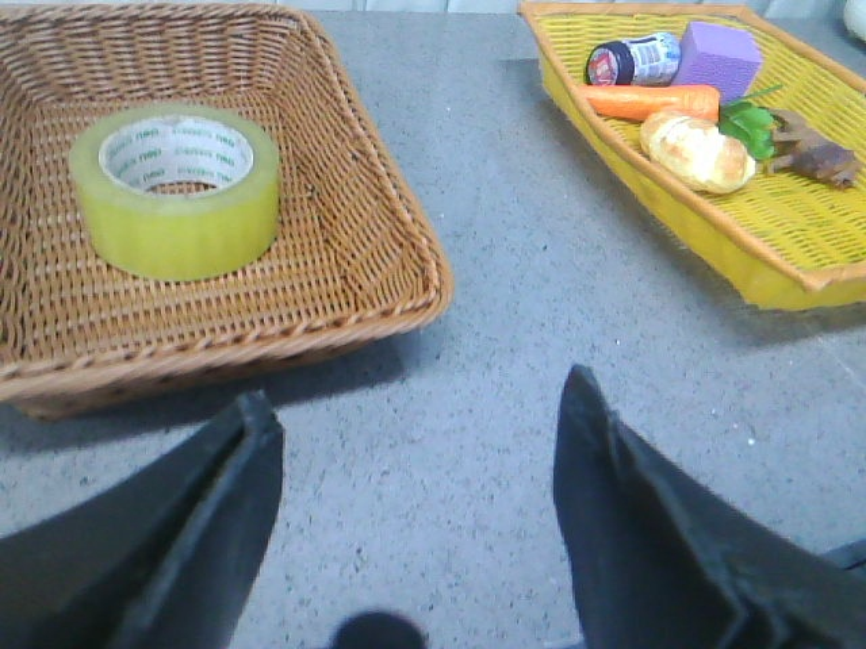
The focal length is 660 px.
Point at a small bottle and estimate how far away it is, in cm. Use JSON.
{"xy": [636, 61], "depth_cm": 61.4}
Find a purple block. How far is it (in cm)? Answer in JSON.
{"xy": [723, 60], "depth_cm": 60.3}
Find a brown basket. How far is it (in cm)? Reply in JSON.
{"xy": [353, 273], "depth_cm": 40.1}
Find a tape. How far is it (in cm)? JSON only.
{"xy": [199, 235], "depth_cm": 35.7}
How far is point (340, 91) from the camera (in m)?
0.455
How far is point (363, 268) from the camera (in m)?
0.399
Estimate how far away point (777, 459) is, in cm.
37.5
